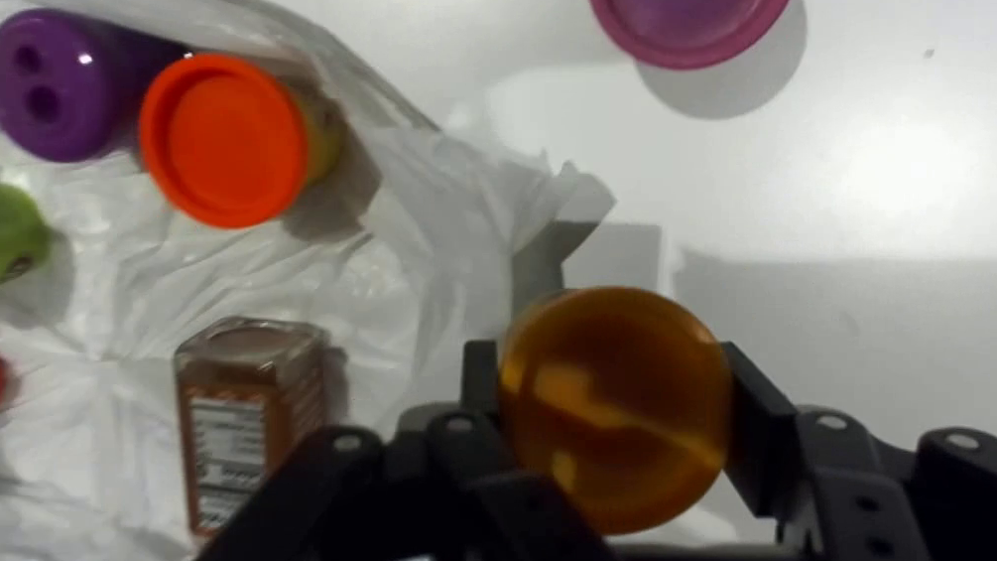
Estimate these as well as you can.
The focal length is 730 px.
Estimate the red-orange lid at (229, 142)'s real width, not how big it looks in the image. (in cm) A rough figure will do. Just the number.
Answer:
5
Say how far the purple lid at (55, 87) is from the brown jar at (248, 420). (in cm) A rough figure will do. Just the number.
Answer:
12
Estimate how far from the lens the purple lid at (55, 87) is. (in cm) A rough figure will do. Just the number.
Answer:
22
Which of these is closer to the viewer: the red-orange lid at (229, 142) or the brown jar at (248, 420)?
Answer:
red-orange lid
